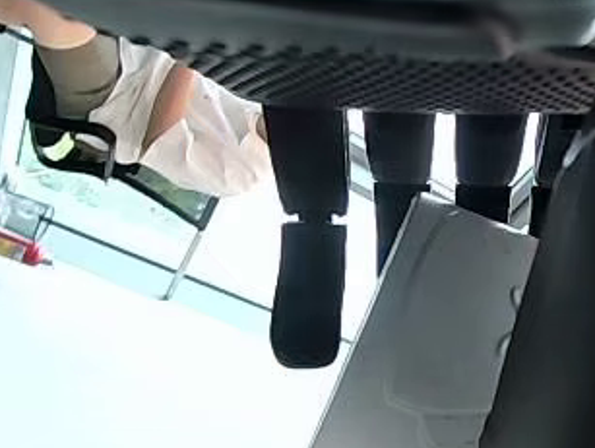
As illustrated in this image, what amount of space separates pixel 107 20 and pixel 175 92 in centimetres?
177.5

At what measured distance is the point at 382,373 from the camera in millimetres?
98

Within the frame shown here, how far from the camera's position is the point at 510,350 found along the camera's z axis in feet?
0.203

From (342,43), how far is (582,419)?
4.3 cm

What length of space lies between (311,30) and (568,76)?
0.121ft

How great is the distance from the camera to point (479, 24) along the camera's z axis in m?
0.051

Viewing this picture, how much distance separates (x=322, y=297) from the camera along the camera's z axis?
143 millimetres

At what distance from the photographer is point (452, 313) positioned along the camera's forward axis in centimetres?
9.5

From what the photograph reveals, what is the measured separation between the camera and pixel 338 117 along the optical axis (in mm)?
125

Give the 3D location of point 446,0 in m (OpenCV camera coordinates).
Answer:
(0.013, -0.019, 0.049)

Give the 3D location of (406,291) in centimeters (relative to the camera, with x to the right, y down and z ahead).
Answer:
(1.8, 1.1, 9.8)

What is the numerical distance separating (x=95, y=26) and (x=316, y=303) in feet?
0.279

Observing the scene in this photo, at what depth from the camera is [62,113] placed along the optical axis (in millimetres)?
1830

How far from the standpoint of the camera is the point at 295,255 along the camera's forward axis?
0.148 meters

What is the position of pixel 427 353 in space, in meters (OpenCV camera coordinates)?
(0.022, 0.022, 0.095)

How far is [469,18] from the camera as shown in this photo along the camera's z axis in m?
0.050

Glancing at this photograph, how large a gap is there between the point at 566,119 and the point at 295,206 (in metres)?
0.069

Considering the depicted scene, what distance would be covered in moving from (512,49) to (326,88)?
43 millimetres
